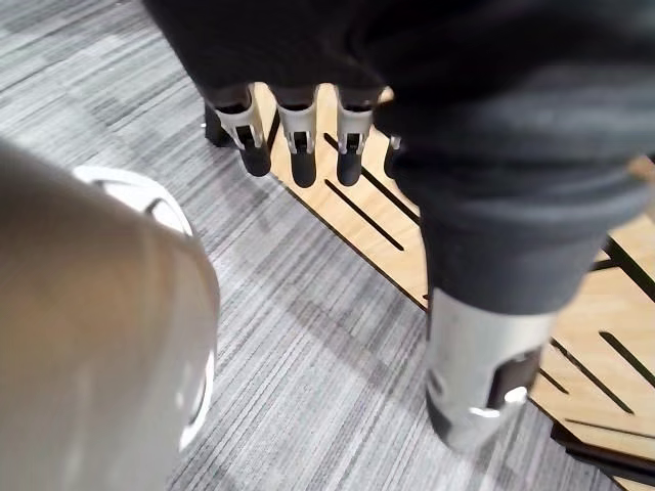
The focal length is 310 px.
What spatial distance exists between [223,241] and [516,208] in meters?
0.52

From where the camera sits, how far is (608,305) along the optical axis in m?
0.32

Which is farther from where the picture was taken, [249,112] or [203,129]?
[203,129]

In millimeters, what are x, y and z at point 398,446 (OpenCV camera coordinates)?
(104, 317, 511)

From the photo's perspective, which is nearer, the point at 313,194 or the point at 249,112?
the point at 249,112

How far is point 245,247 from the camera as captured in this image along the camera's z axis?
1.742 feet

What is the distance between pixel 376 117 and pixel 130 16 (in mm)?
792

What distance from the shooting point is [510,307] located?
0.07m

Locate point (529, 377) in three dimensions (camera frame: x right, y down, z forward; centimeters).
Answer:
(5.1, 3.3, 8.2)

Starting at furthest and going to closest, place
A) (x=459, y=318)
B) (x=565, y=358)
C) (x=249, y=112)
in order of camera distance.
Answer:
(x=565, y=358)
(x=249, y=112)
(x=459, y=318)

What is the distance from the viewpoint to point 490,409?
8.5cm

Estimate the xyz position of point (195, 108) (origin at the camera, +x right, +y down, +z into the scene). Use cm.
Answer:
(-26.0, -27.1, 57.6)

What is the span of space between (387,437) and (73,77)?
0.81 metres

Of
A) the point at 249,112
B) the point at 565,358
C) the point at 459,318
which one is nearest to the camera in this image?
the point at 459,318

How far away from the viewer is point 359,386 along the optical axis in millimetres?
520

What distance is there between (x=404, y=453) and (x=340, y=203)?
42.7cm

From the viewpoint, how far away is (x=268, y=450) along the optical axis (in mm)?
454

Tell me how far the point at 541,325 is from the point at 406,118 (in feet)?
0.18

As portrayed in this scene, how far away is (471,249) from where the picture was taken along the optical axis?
0.207 ft

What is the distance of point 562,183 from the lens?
0.05 metres

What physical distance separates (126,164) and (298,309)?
1.212 feet

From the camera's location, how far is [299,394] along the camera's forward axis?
0.49m
